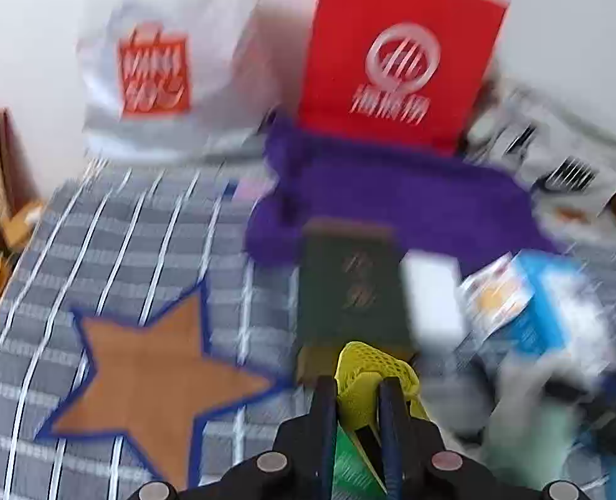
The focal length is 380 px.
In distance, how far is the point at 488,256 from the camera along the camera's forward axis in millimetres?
414

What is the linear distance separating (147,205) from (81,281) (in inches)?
4.59

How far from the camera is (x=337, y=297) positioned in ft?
0.879

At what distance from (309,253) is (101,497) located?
240mm

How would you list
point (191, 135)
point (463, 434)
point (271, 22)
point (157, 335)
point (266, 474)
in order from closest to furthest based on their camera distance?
point (266, 474) < point (463, 434) < point (157, 335) < point (191, 135) < point (271, 22)

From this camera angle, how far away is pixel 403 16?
0.381 m

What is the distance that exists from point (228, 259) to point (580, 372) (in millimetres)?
309

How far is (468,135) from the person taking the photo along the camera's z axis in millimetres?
517

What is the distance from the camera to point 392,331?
0.832 ft

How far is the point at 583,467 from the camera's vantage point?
237 mm

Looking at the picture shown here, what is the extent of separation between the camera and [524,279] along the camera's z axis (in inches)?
12.66

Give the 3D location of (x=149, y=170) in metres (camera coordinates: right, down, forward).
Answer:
(-0.194, -0.100, 0.434)

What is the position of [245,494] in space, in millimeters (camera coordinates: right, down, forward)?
(-13, 44, 60)

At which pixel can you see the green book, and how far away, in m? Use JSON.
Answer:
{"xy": [350, 289], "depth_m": 0.274}

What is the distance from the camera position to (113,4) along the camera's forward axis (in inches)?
11.51

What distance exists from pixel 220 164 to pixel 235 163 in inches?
0.76

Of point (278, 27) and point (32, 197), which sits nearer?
point (278, 27)

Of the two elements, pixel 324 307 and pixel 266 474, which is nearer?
pixel 266 474
